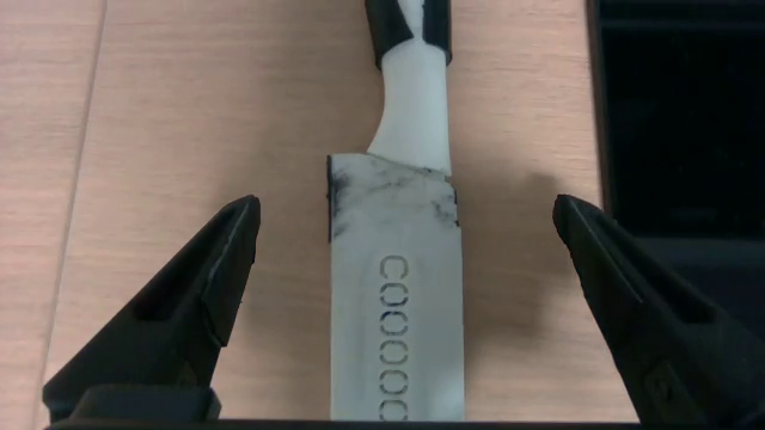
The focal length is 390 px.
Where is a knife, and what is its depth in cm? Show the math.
Location: (395, 222)
Edges: (330, 211), (456, 209)
Apparent span = √((456 − 330)² + (211 − 209)²) = 126 px
Physical span ≈ 3.9 cm
Distance from the camera = focal length × physical span ÷ apparent span = 390 × 3.9 ÷ 126 = 12.1 cm
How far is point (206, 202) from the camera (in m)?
0.154
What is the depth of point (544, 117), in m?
0.160
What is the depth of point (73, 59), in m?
0.168
